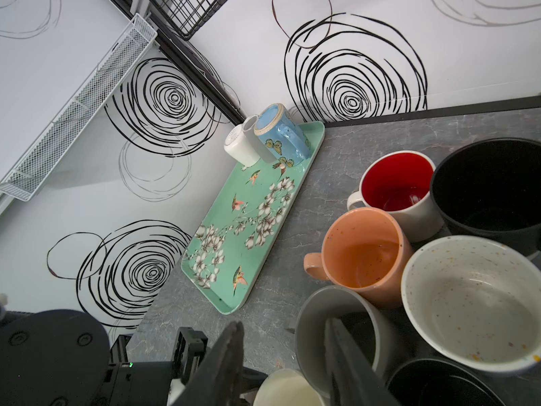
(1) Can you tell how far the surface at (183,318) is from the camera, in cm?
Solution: around 54.0 centimeters
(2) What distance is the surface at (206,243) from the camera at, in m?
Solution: around 0.629 meters
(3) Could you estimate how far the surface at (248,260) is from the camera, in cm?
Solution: around 48.1 centimeters
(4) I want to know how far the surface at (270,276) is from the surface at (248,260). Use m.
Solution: around 0.075 meters
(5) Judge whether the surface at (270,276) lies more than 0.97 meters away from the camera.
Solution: no
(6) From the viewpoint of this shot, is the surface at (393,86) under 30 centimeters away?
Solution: no
